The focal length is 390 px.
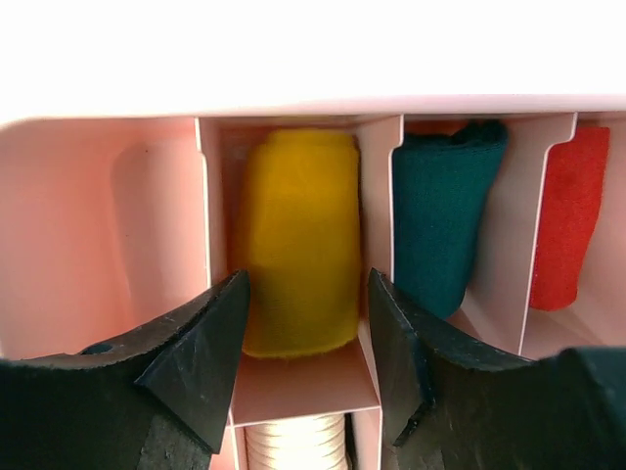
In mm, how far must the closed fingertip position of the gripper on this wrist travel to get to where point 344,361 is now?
45

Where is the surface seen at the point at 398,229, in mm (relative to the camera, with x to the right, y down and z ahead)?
(30, -1, 147)

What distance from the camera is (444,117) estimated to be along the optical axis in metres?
0.156

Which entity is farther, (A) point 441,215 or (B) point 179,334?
(A) point 441,215

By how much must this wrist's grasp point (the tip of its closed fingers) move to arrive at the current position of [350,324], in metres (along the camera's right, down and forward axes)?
(0.017, 0.019, 0.008)

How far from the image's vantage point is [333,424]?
18.0 centimetres

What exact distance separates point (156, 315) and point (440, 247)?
0.449 ft

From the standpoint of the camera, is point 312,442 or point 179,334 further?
point 312,442

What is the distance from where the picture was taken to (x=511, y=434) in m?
0.044

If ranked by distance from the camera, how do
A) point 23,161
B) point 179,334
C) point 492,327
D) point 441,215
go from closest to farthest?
1. point 179,334
2. point 23,161
3. point 441,215
4. point 492,327

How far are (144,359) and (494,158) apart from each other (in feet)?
0.436

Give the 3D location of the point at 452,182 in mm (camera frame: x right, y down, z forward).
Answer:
(48, -19, 141)

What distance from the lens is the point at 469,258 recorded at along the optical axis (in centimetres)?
16.7

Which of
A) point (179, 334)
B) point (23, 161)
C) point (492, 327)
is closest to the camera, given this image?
point (179, 334)

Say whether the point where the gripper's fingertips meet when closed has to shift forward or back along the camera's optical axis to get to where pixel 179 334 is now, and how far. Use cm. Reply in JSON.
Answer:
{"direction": "back", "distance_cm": 6.3}

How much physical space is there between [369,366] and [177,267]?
3.92 inches

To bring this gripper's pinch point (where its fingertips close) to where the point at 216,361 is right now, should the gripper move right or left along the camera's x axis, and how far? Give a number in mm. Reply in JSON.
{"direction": "left", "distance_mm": 24}

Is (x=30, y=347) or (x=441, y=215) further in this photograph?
(x=441, y=215)

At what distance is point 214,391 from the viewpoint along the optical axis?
10.6 centimetres

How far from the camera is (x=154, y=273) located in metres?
0.182

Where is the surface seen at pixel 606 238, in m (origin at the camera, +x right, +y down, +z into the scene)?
(0.139, 0.003, 0.185)

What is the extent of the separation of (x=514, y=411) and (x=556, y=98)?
0.109 m

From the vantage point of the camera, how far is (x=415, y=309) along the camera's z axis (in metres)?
0.103

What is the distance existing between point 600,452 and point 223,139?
14.8 centimetres

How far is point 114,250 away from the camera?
168 mm

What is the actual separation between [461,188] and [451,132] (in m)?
0.029

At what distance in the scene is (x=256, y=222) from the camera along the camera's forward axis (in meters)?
0.142
